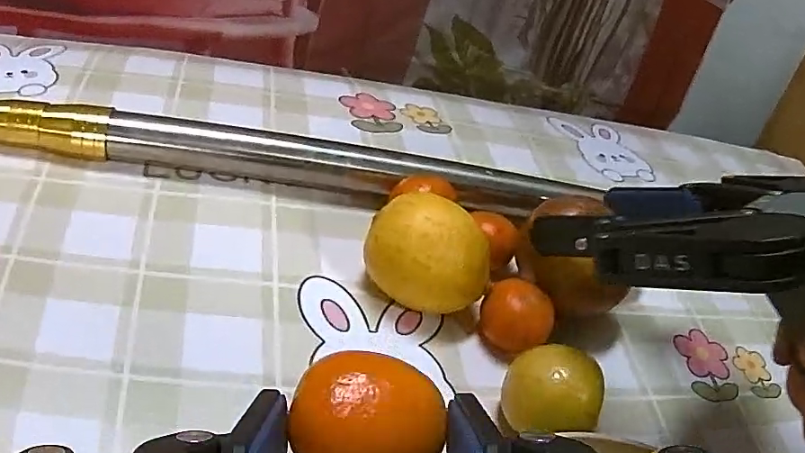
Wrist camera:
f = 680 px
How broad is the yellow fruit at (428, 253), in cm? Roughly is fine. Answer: 6
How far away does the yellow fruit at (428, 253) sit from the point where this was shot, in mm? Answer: 310
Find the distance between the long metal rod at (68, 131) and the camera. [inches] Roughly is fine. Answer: 14
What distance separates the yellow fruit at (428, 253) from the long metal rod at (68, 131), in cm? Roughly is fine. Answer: 21
